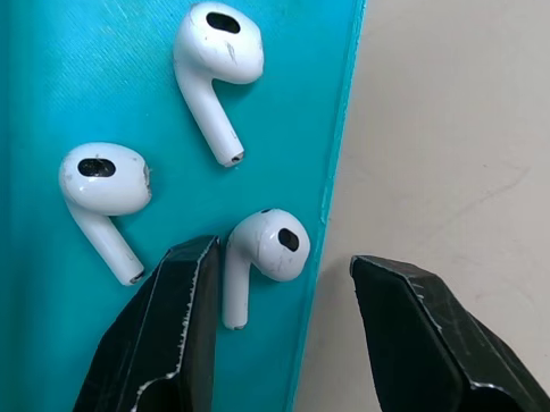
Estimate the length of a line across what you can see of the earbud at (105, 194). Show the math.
True size ≈ 2.5 cm
Endpoints: (105, 143), (105, 261)
Apparent size = 261 - 143 = 118 px
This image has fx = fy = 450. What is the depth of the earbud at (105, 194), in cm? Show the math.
Distance from the camera = focal length × true size / apparent size = 450 × 2.5 / 118 = 9.5 cm
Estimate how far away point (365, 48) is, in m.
0.10
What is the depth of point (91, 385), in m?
0.06
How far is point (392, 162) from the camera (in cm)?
10.8
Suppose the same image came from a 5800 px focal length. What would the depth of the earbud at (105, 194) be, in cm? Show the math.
Distance from the camera = focal length × true size / apparent size = 5800 × 2.5 / 118 = 122.9 cm
